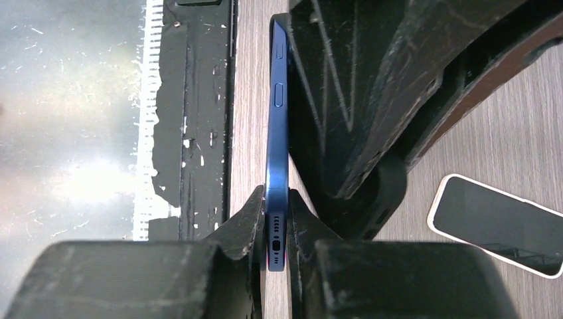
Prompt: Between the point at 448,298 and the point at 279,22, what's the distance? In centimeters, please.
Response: 12.5

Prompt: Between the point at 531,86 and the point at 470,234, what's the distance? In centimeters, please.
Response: 20.2

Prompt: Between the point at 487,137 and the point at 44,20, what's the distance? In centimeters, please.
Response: 66.7

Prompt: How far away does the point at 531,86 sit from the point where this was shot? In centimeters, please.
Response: 35.7

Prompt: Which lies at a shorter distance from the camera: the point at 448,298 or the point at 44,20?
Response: point at 448,298

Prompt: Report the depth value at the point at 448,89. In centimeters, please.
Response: 8.5

